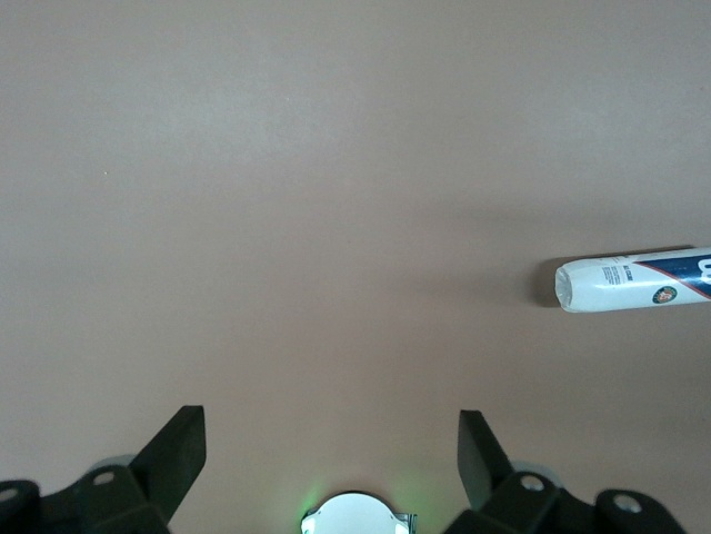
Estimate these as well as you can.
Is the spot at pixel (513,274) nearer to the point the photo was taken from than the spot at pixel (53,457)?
Yes
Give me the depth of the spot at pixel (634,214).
Approx. 608 millimetres
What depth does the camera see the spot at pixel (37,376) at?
Approx. 706 millimetres
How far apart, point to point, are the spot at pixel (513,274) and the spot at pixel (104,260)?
Approx. 616 millimetres
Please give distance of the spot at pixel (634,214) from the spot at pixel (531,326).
Approx. 215 millimetres
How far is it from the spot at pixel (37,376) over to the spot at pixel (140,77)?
Approx. 512 millimetres
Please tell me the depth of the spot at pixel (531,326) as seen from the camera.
Approx. 654 millimetres
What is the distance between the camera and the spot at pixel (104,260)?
Approx. 651 millimetres
